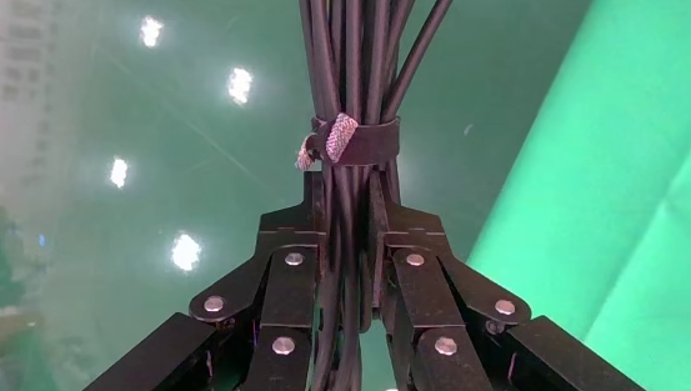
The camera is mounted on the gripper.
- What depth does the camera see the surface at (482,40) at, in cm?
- 50.1 cm.
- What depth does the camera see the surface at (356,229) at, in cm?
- 15.1 cm.
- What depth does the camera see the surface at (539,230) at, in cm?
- 47.9 cm.
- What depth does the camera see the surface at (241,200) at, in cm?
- 77.2 cm.
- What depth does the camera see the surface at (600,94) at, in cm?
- 43.9 cm.
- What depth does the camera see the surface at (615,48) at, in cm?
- 43.0 cm.
